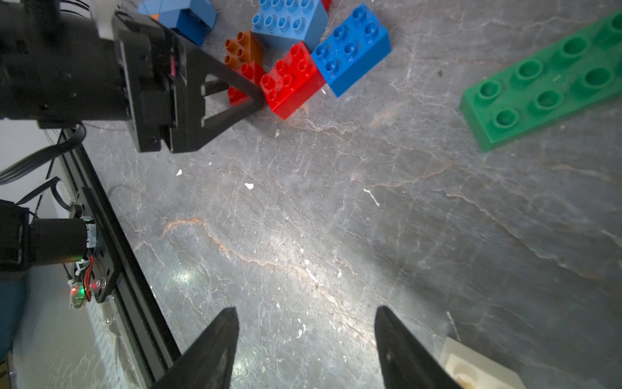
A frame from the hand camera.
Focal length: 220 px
If this photo were rotated 180 degrees, which side of the white lego brick seen at (x=476, y=373) would the orange square brick seen at (x=245, y=49) be on: left or right? Answer: Right.
In a mirrored copy of this image, which would be further left, the orange square brick seen at (x=245, y=49) or the white lego brick seen at (x=476, y=373)? Answer: The white lego brick.
With y measured upward from the image's bottom edge, is the y of the orange square brick seen at (x=245, y=49) less than the y of the white lego brick seen at (x=476, y=373)? Answer: No.
